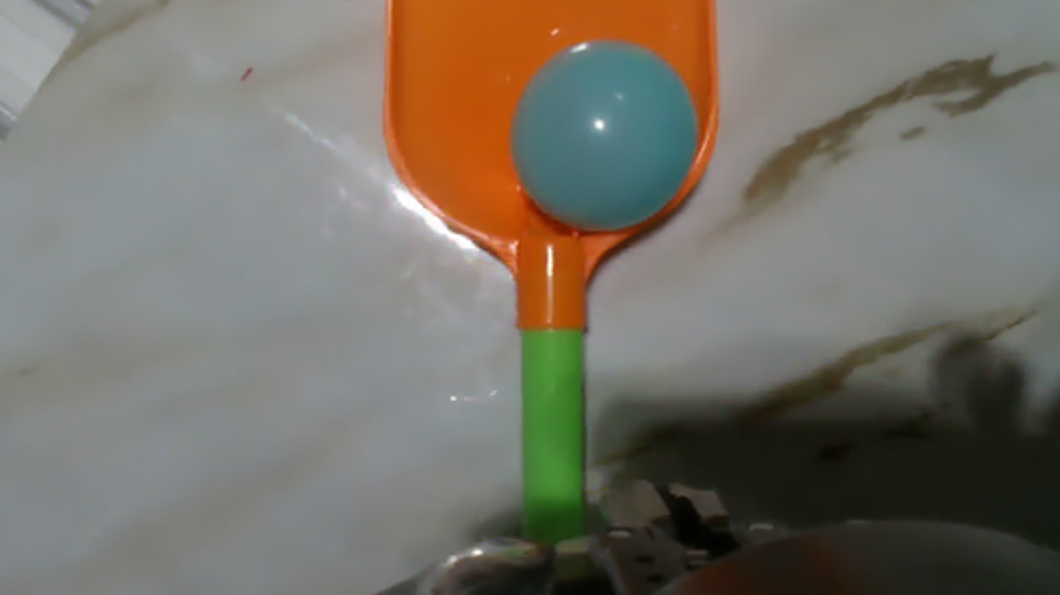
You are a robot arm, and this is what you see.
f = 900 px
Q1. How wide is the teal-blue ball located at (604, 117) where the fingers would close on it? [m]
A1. 0.05

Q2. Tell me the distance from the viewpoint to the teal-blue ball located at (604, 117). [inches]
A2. 10

